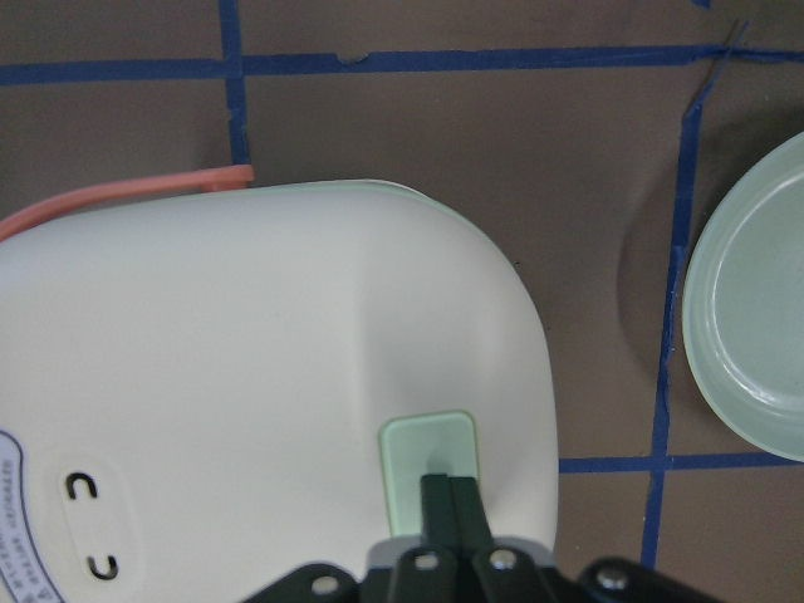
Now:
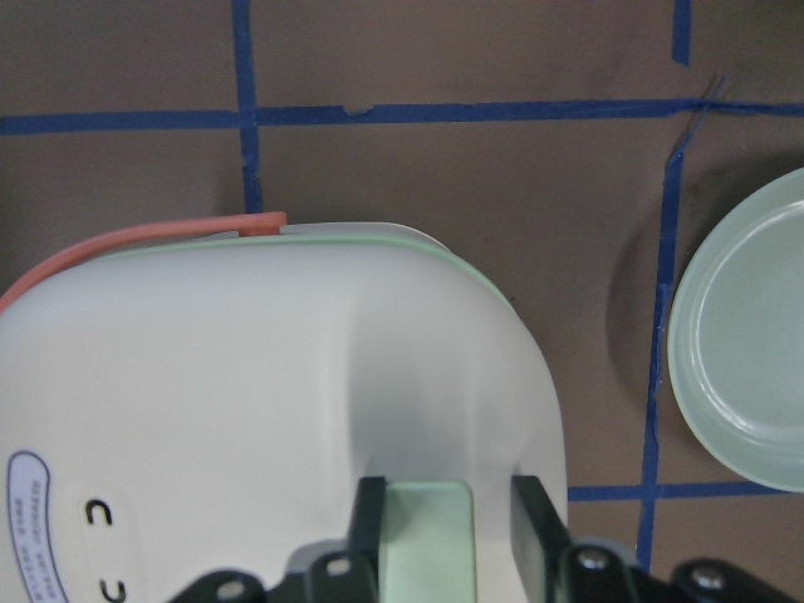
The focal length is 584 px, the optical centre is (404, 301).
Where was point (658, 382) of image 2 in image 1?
[671, 350]
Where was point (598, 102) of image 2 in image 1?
[611, 48]
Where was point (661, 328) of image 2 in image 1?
[674, 293]
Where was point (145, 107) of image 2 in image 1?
[122, 56]
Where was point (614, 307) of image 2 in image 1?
[626, 270]
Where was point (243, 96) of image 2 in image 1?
[227, 42]
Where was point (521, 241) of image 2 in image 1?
[528, 200]
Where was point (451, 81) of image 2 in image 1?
[453, 25]
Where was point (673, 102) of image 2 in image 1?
[693, 48]
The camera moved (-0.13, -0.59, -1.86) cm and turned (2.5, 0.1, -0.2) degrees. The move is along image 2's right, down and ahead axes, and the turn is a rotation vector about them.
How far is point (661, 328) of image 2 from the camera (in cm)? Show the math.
In image 1: (674, 293)
Lens distortion: small
With the camera's turn undone = (674, 293) rotated by (-2.5, -0.1, 0.2) degrees = (673, 319)
Parallax in x = 673 - 661 = 12 px
Pixels from centre = 673 - 404 = 269 px
Depth = (focal length · move right - pixels from centre · move ahead) / parallax = (584 · (-0.13) - 269 · (-1.86)) / 12 = (-75.92 - (-500.34)) / 12 = 424.42 / 12 = 35.4 cm
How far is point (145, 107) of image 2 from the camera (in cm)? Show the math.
In image 1: (122, 56)
Lens distortion: small
With the camera's turn undone = (122, 56) rotated by (-2.5, -0.1, 0.2) degrees = (126, 84)
Parallax in y = 84 - 107 = -23 px
Pixels from centre = 84 - 301 = -217 px
Depth = (focal length · move down - pixels from centre · move ahead) / parallax = (584 · (-0.59) - (-217) · (-1.86)) / (-23) = (-344.56 - 403.62) / (-23) = -748.18 / (-23) = 32.5 cm
